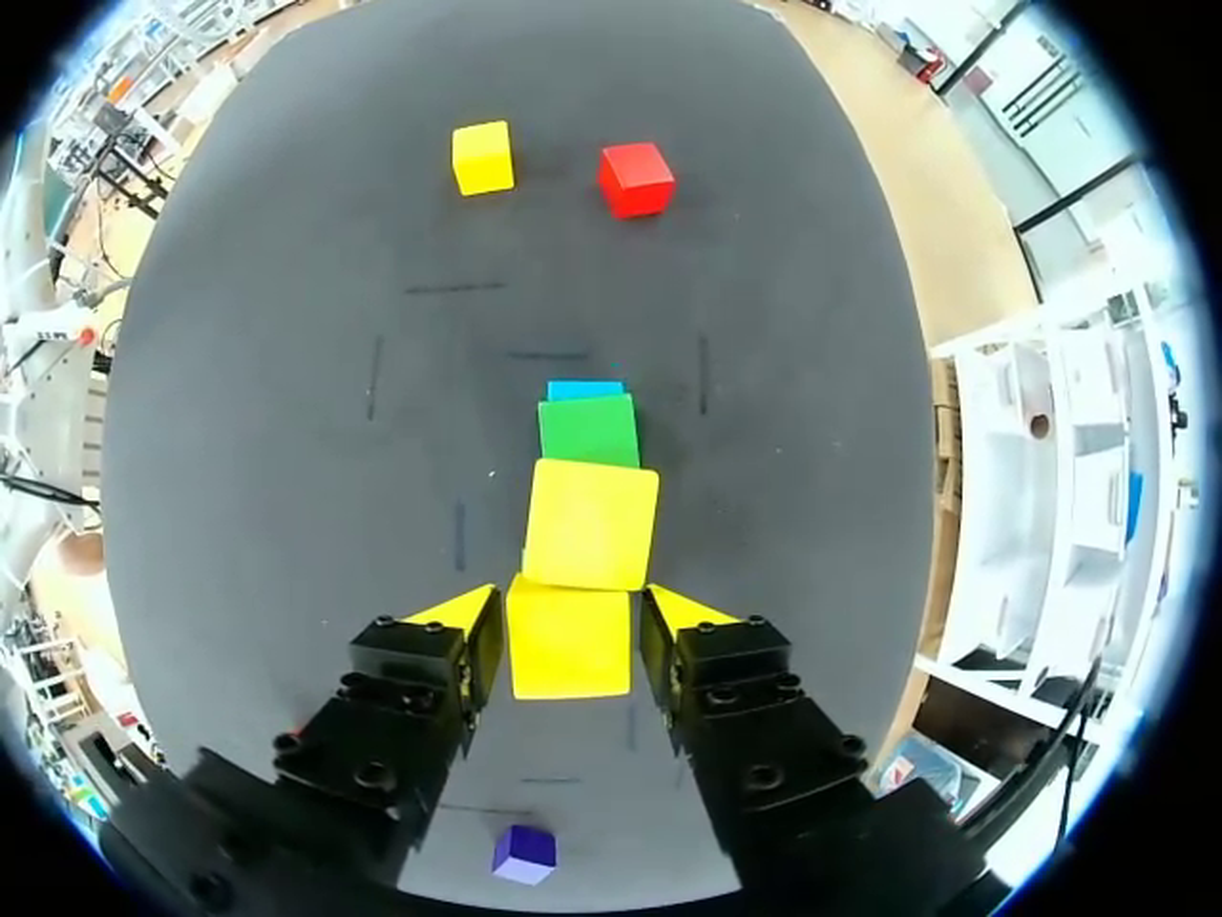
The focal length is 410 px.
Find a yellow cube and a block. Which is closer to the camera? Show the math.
Yellow cube: pixel (482, 144), depth: about 16.4 cm
Block: pixel (592, 511), depth: about 9.5 cm
Comparison: 9.5 < 16.4
Closer to the camera: block
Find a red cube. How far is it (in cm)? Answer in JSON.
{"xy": [634, 172], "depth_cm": 16.8}
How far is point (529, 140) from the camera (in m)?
0.197
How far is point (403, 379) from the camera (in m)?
0.182
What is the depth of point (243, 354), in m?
0.175
